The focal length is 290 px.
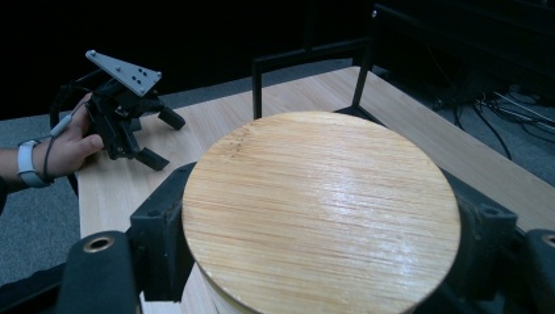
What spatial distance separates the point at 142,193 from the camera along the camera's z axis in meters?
0.378

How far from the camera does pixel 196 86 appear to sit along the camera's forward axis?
1529 mm

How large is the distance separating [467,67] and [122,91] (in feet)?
5.269

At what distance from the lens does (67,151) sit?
1.229ft

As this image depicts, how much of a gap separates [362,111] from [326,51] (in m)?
0.147

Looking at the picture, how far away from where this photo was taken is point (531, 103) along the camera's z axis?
1.748 metres

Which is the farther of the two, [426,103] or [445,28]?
[426,103]

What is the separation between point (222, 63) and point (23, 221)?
1.092 m

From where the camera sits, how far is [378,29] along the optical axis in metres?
0.424

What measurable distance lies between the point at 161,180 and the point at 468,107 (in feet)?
6.268

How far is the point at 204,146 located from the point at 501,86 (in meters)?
2.036

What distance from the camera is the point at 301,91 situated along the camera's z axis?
0.586 m

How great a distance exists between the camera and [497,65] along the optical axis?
30.0cm

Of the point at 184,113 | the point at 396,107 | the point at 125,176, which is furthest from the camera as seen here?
the point at 396,107

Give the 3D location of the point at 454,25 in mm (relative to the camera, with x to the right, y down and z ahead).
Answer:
(202, -150, 325)

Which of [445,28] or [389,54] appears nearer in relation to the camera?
[445,28]

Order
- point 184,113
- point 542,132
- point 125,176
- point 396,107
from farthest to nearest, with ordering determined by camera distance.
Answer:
1. point 542,132
2. point 396,107
3. point 184,113
4. point 125,176

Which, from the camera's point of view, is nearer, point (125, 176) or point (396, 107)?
point (125, 176)

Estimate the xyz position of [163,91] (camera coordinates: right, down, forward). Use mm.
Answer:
(-580, -335, 1449)

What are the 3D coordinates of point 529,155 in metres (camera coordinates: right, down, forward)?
(1.262, -0.006, 1.425)

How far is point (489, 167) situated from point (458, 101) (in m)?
1.380

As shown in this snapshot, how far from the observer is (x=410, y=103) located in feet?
1.860

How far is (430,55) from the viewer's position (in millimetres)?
1528
